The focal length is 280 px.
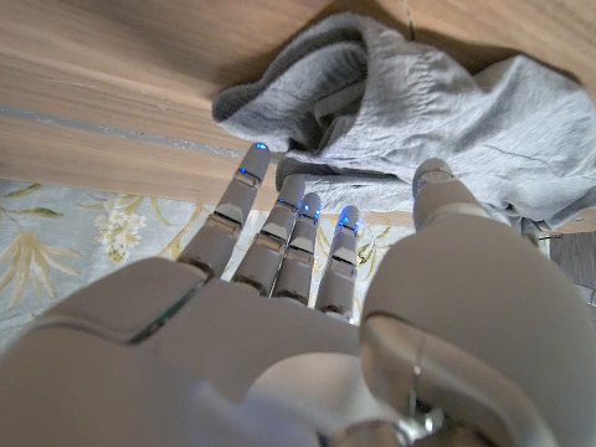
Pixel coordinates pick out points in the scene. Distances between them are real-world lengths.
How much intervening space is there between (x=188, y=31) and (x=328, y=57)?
2.90 inches

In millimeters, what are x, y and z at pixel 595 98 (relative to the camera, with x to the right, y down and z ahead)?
(205, -79, 182)

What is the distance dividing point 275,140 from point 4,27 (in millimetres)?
153

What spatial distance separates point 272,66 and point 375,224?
22.02 inches

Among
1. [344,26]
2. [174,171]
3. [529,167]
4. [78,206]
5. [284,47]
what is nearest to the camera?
[344,26]

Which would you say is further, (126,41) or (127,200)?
(127,200)

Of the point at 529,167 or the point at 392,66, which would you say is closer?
the point at 392,66

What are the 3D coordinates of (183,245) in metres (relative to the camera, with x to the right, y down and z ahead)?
(-0.209, 0.037, 0.516)

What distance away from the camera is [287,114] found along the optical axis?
19.4 centimetres

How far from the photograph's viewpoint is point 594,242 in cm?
152.7

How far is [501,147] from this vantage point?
19.8cm

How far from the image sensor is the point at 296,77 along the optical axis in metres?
0.161

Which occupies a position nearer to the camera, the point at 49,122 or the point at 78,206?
the point at 49,122

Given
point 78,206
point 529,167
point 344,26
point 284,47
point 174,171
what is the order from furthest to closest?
point 78,206 > point 174,171 > point 529,167 > point 284,47 > point 344,26

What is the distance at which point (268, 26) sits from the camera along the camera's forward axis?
5.65 inches

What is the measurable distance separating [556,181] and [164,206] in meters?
0.552

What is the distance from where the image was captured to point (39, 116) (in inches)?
9.61

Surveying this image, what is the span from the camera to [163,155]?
12.43 inches

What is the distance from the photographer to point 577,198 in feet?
0.946

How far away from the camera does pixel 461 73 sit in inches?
5.75

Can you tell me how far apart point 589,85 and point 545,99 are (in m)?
0.043

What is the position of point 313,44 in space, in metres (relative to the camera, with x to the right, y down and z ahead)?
(0.008, -0.084, 0.142)

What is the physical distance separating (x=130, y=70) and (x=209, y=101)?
0.048 m
